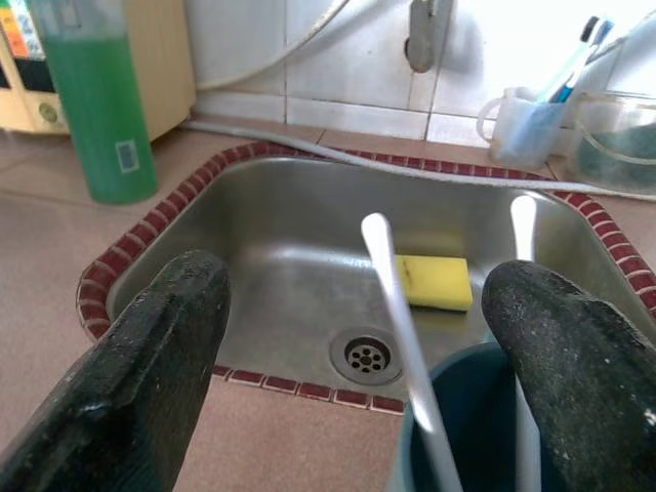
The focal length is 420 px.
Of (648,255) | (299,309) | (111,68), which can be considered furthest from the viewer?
(299,309)

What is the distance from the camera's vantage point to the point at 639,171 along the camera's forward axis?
40.5 centimetres

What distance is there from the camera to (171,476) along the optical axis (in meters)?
0.070

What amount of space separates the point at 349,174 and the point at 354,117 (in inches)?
3.94

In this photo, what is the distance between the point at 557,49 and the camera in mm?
462

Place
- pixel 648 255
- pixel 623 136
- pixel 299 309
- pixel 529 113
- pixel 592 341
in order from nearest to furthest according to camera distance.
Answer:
pixel 592 341
pixel 648 255
pixel 623 136
pixel 529 113
pixel 299 309

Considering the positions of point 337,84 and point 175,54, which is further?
point 337,84

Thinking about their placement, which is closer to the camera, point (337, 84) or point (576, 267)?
point (576, 267)

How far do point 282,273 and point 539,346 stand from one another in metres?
0.476

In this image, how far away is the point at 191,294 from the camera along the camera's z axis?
0.078 metres

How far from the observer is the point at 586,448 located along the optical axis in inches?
2.64

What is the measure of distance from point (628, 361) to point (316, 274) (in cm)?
49.5

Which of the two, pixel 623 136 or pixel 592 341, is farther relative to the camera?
pixel 623 136

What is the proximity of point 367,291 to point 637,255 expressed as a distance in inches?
11.36

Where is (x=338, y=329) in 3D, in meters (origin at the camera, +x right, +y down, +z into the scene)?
(0.009, 0.101, 0.485)

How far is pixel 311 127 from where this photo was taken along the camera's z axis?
559 mm

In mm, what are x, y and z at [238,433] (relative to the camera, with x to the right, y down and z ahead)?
(-45, 93, 200)

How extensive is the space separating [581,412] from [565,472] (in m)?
0.013

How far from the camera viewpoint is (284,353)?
45.0cm

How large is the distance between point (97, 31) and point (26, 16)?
137 millimetres

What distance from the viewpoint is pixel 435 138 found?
54.2 cm

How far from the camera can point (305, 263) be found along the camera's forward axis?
0.554m

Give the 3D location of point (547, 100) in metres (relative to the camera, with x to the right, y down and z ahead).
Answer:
(0.232, -0.153, 0.435)
